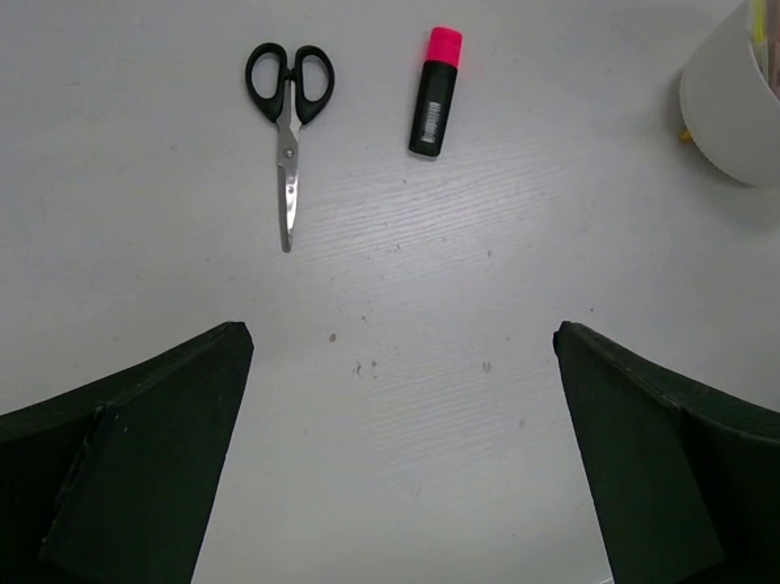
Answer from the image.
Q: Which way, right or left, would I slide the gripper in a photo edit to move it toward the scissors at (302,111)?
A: left
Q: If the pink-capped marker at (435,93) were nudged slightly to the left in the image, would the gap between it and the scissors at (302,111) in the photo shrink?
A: yes
